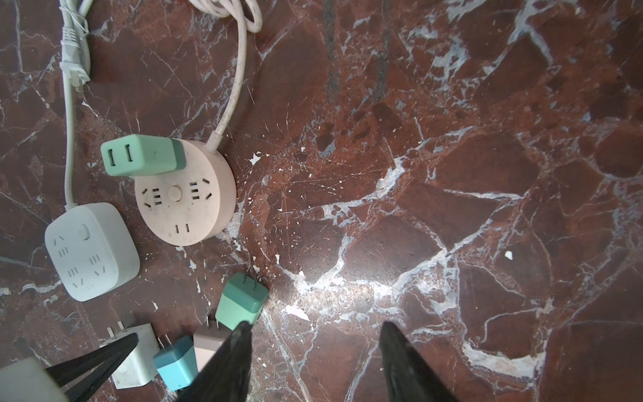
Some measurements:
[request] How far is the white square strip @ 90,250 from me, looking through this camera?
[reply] Looks like 261 millimeters.
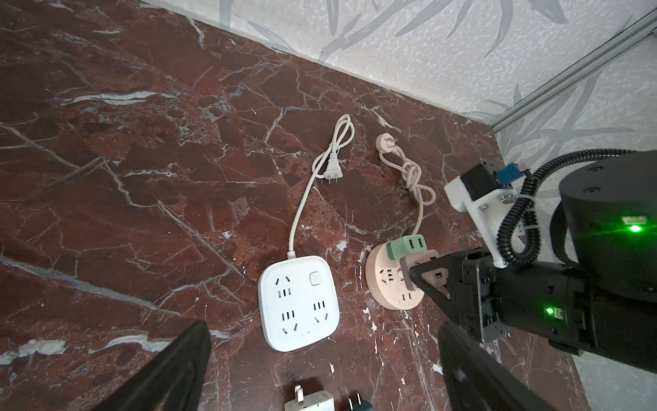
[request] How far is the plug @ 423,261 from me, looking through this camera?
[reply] Looks like 296 millimeters.
